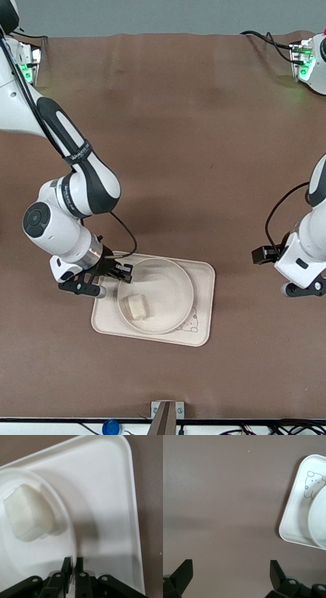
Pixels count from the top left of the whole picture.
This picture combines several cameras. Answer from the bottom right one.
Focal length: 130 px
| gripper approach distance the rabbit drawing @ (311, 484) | 17.7 cm |
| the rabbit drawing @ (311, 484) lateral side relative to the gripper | right |
